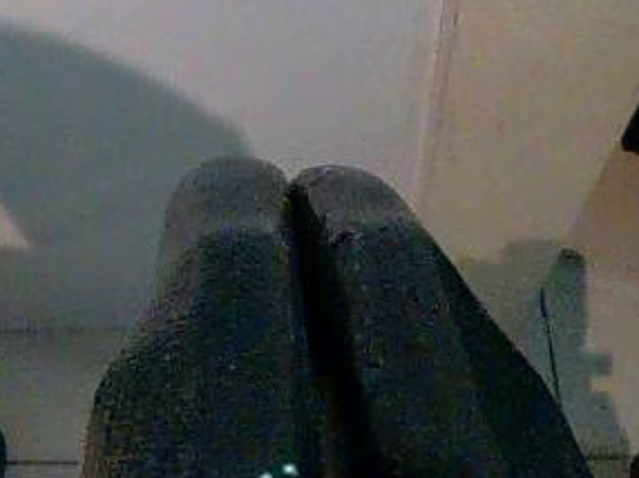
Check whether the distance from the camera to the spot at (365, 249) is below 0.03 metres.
no
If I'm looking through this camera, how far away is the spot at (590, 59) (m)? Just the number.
0.403
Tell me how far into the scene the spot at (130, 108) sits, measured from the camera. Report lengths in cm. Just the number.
43.2
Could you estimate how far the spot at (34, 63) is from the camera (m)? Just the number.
0.395
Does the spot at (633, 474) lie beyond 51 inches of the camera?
no
